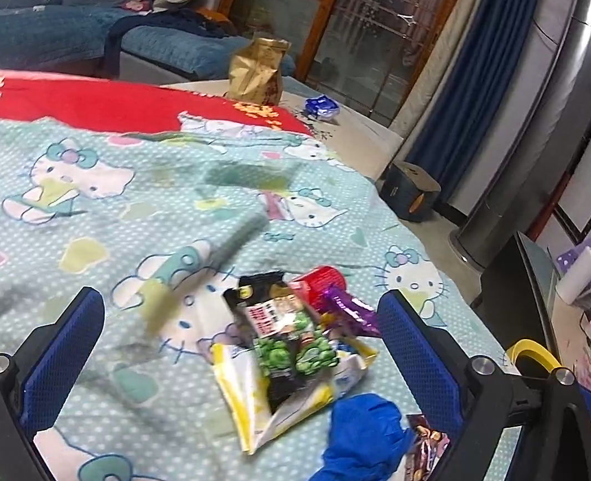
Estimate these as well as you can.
Tell me how far into the scene the dark candy wrapper at (x=421, y=456) sits, measured from the camera.
1) 19 cm 2) 31 cm
=> 1
Is the separation between the crumpled blue glove at (x=361, y=450) and the camera under 11 cm?
1) No 2) Yes
=> 1
Which is closer: the dark TV stand at (x=521, y=279), the purple wrapper at (x=350, y=312)?
1) the dark TV stand 2) the purple wrapper
=> 2
Camera-to-green-and-black snack packet at (x=289, y=339) range?
1) 11 cm 2) 35 cm 3) 19 cm
=> 3
How far does the crumpled blue glove at (x=361, y=450) sit from point (x=166, y=226)?
1) 21 cm 2) 13 cm
=> 1
Could you estimate how far the yellow-white wrapper at (x=272, y=406) is from the camera?
1) 55 cm 2) 18 cm 3) 98 cm 4) 31 cm
=> 2
